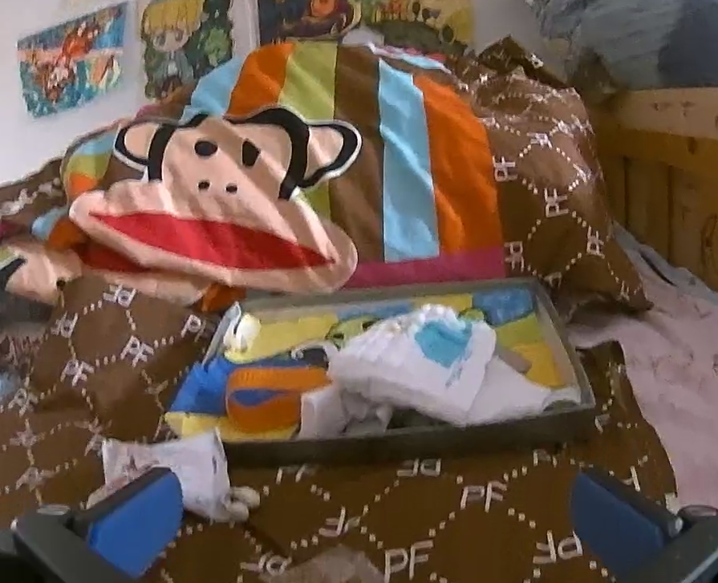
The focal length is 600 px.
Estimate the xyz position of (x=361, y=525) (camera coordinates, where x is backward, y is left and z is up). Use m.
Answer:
(-0.408, -0.001, -0.164)

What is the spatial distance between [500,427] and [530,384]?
0.079m

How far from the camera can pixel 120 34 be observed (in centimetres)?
158.7

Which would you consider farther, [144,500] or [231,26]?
[231,26]

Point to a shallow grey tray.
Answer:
(565, 358)

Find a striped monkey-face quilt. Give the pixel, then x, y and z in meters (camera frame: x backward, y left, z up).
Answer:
(304, 186), at (-0.789, 0.071, 0.138)

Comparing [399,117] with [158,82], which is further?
[158,82]

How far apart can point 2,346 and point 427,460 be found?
26.56 inches

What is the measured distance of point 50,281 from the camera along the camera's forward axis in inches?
30.06

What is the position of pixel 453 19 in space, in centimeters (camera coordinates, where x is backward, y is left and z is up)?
(-136.3, -22.0, 66.1)

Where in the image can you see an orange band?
(268, 398)

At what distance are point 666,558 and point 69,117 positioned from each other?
1.927m

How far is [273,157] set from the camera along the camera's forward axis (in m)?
0.804

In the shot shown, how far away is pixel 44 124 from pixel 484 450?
5.732ft

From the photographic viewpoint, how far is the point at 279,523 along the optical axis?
16.42 inches

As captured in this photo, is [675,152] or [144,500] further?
[675,152]

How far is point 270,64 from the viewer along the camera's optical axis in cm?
87.3

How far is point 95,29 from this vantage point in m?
1.592

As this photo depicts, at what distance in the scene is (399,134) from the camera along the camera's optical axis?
0.778 metres

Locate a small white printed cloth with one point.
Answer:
[176, 467]

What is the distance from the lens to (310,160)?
79.4cm
